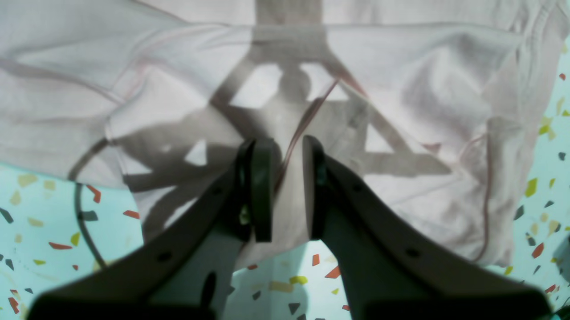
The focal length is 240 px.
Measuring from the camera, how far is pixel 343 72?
0.131 metres

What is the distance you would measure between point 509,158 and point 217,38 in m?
0.195

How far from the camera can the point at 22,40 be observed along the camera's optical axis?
0.364 ft

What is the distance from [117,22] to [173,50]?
27 mm

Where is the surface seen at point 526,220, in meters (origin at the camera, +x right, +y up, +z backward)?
(0.183, -0.046, -0.183)

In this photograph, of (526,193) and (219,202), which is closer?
(219,202)

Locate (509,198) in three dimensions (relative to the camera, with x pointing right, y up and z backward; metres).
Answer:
(0.155, -0.027, -0.167)

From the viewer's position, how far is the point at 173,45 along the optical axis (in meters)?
0.121

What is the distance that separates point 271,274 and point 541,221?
0.694 ft

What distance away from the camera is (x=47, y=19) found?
0.109 metres

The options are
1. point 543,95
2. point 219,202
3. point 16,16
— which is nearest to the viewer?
point 219,202

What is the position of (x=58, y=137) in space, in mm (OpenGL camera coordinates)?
(-117, 12, -125)

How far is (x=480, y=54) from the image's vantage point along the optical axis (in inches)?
5.50

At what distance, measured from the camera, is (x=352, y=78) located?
129 millimetres

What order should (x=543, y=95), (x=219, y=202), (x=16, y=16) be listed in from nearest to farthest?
(x=219, y=202)
(x=16, y=16)
(x=543, y=95)

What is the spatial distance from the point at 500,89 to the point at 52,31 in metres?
0.247

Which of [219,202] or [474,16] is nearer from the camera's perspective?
[219,202]

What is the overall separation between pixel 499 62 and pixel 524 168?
80 millimetres

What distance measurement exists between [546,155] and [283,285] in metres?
0.206

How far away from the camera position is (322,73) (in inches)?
5.10

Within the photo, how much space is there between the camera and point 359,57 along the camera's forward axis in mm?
131

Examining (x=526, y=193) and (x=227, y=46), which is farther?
(x=526, y=193)

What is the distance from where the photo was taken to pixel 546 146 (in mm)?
168
